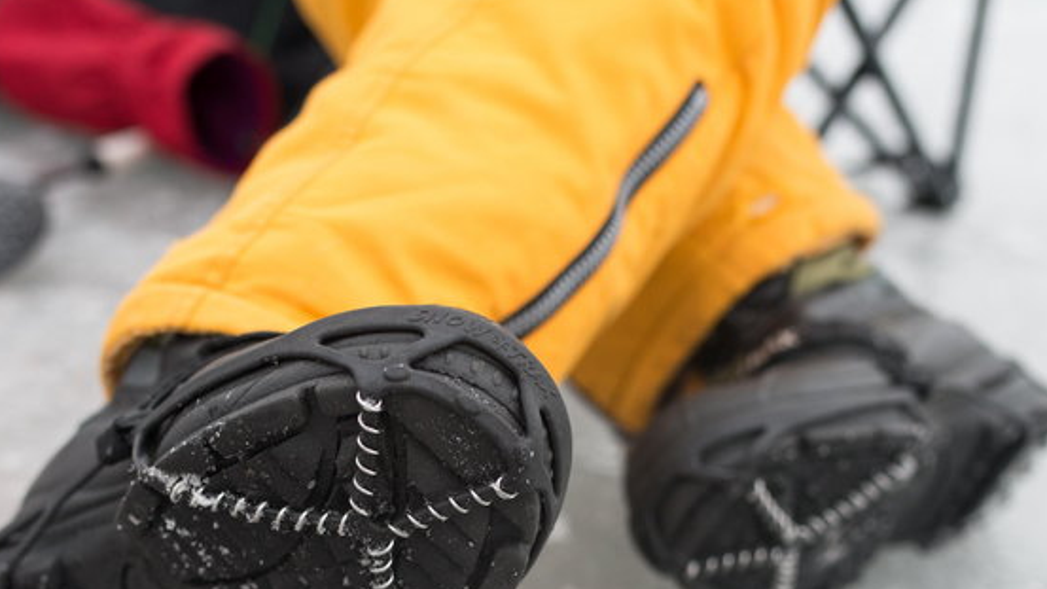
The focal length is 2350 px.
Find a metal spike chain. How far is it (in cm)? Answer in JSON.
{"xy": [349, 527], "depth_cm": 72.4}
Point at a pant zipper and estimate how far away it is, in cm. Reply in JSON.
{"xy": [614, 218], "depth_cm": 82.6}
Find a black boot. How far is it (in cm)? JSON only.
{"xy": [283, 523], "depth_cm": 72.9}
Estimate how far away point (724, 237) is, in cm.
95.7
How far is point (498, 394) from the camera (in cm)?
70.8
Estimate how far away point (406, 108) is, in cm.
80.9
